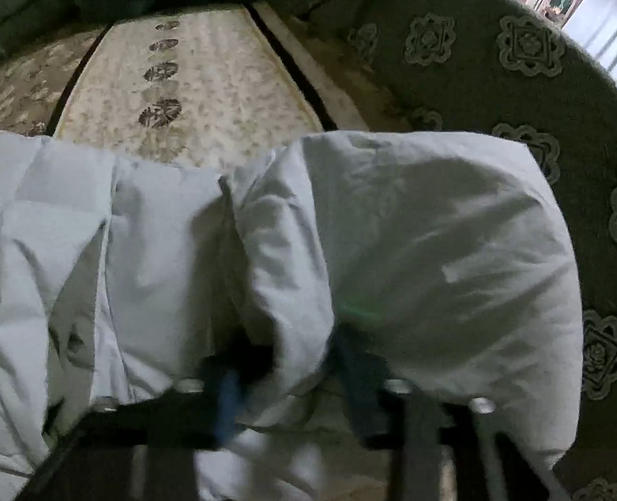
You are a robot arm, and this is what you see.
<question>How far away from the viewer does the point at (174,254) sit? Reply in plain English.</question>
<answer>The distance between the lens and the point at (174,254) is 145 millimetres.</answer>
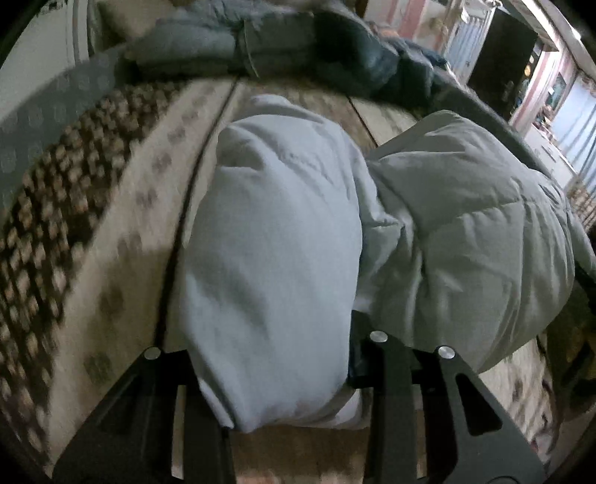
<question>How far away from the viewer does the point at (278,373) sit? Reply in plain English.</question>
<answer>The distance between the lens and the point at (278,373) is 64 millimetres.</answer>
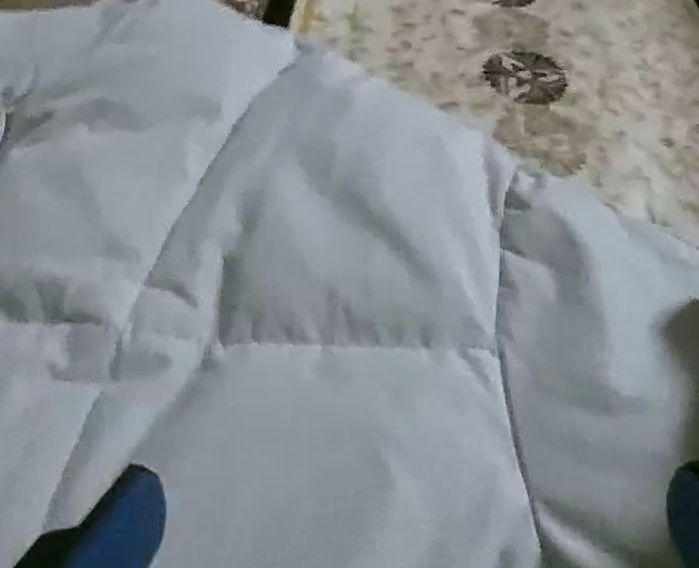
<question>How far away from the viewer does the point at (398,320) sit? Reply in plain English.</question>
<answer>The distance between the lens and the point at (398,320) is 172 millimetres.</answer>
